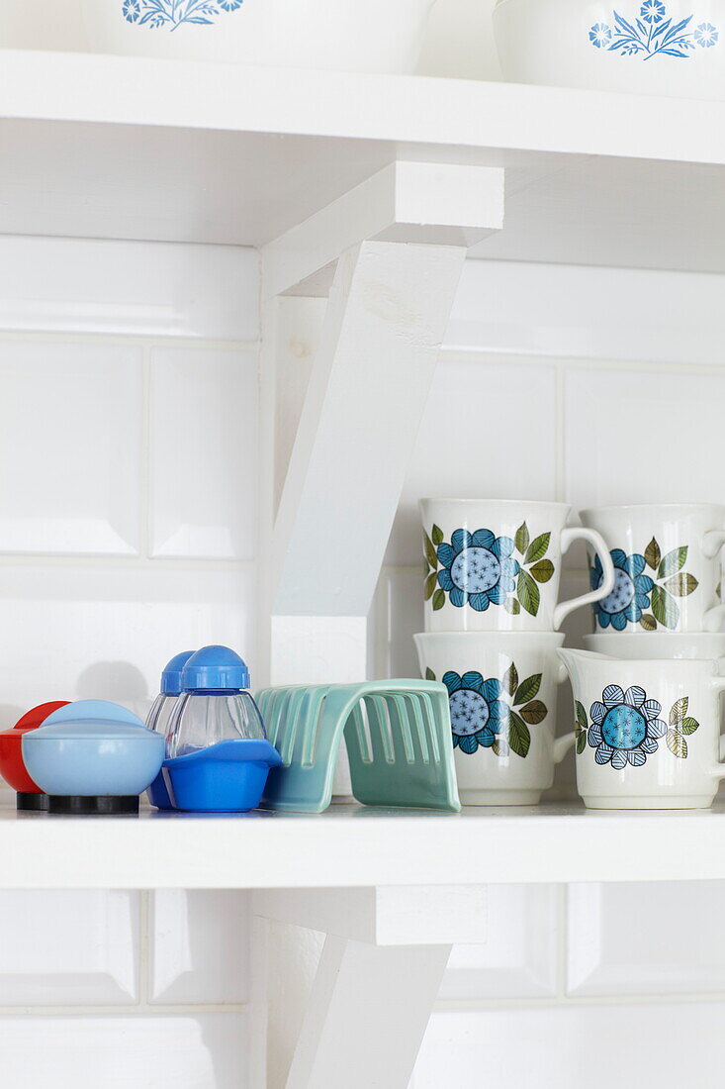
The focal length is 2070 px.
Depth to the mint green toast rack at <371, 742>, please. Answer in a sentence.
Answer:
Measured from the camera, the mint green toast rack at <371, 742> is 42.9 in away.
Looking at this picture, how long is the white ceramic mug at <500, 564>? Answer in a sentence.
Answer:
The actual length of the white ceramic mug at <500, 564> is close to 4.0 in.
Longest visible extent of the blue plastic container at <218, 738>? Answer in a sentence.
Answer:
The actual length of the blue plastic container at <218, 738> is close to 3.2 in.
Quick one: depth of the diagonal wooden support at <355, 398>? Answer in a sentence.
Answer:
Relative to the camera, the diagonal wooden support at <355, 398> sits at a depth of 40.7 in.
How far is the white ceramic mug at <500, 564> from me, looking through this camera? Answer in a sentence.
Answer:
The z-distance from the camera to the white ceramic mug at <500, 564> is 44.2 in.
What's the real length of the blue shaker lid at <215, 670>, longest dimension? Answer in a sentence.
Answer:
The overall length of the blue shaker lid at <215, 670> works out to 1.3 in.
